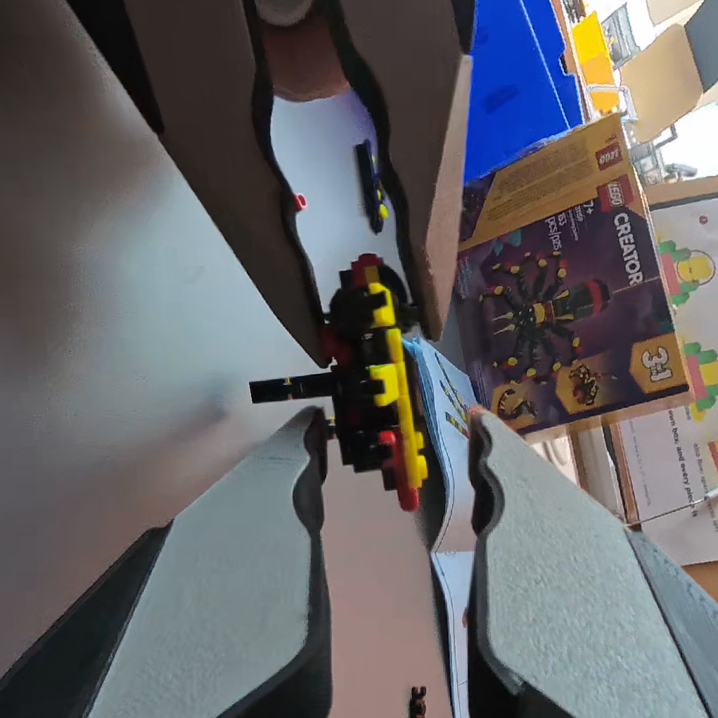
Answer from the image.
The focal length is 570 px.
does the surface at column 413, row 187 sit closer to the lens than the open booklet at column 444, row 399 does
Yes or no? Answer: Yes
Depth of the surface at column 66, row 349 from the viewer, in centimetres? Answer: 16.8cm
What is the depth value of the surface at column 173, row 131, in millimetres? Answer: 143mm
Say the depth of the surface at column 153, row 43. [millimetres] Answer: 142mm
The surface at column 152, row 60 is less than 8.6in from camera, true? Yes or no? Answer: Yes
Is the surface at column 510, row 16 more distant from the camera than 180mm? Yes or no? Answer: Yes
